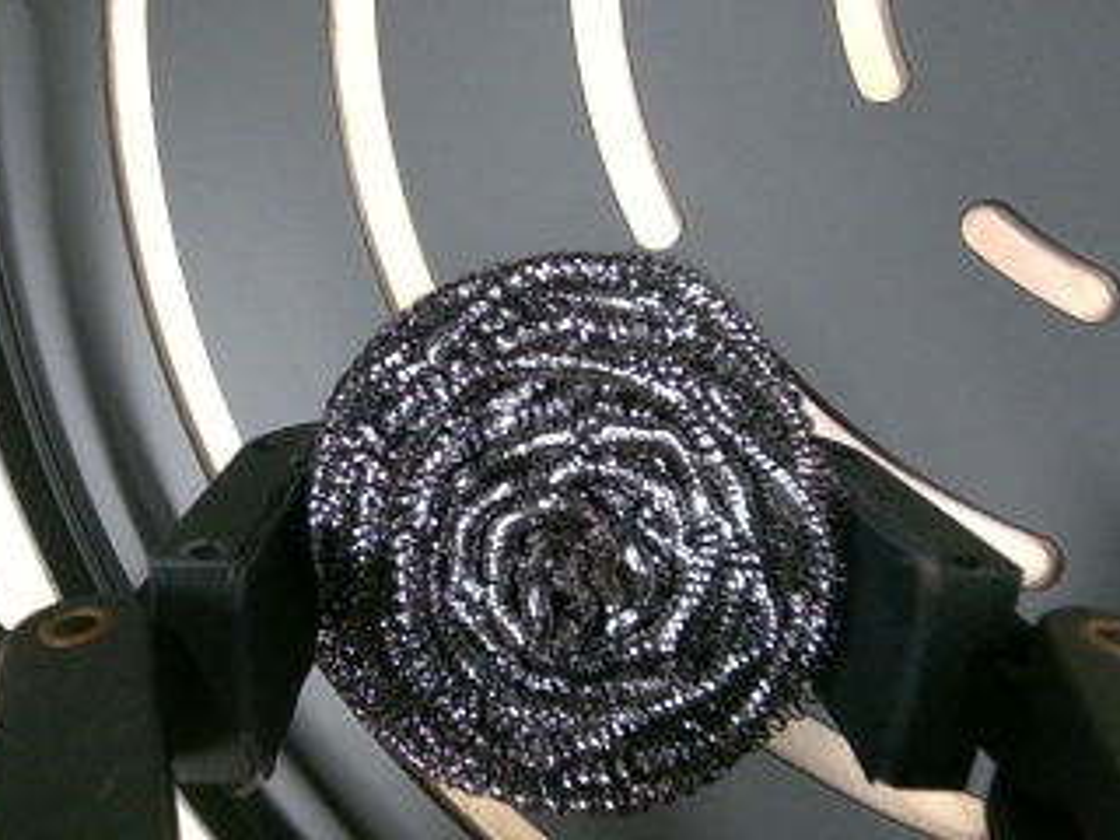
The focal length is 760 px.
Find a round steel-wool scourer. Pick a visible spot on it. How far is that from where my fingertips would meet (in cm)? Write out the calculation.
Where the fingertips would meet: pixel (527, 463), depth ~ 11.2 cm
Round steel-wool scourer: pixel (575, 491), depth ~ 6.3 cm
Forward = object depth - fingertip depth = 6.3 - 11.2 = -4.9 cm
Right of the fingertips ~ 0.0 cm
Down from the fingertips ~ -0.1 cm
Distance = sqrt(forward**2 + right**2 + down**2) = sqrt((-4.9)**2 + 0.0**2 + (-0.1)**2) = 4.9 cm
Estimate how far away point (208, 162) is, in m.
0.130
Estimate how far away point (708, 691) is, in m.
0.066
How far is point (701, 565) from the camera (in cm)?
6.4
